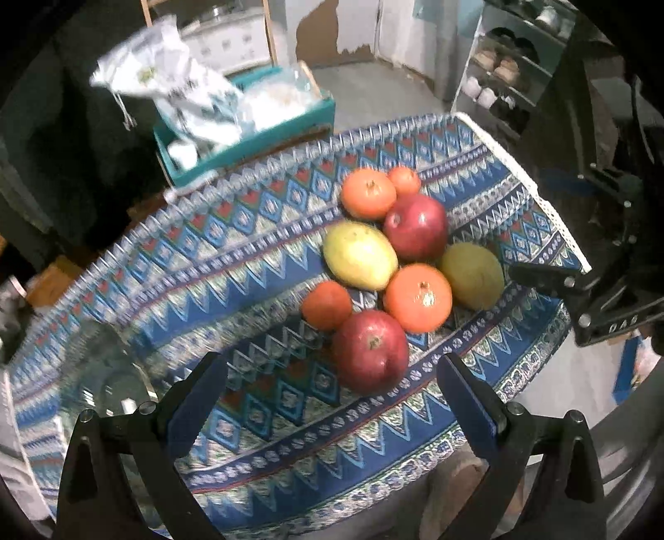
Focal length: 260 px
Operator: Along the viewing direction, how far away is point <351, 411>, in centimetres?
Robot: Looks like 21.4 cm.
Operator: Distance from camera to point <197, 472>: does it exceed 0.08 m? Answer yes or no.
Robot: yes
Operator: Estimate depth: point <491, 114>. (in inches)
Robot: About 29.0 in from the camera.
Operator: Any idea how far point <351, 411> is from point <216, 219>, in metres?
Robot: Roughly 0.261 m in a straight line.
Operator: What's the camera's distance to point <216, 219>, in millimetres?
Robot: I'd say 283 mm.
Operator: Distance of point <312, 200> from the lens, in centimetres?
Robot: Around 30.8 cm.
